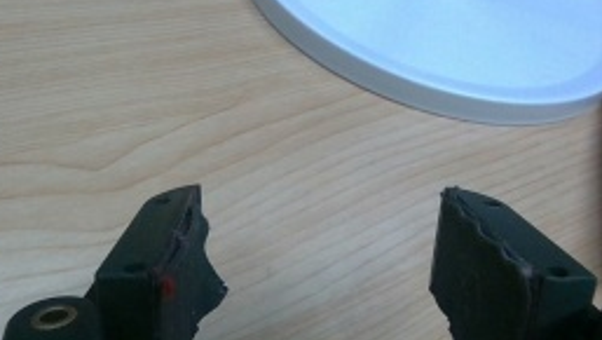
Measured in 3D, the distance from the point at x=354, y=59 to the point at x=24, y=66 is 13.1 centimeters.
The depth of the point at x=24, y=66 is 19.2 centimeters.
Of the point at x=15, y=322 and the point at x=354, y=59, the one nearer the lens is the point at x=15, y=322.
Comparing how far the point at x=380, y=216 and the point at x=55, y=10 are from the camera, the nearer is the point at x=380, y=216.
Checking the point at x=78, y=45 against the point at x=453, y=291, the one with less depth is the point at x=453, y=291.
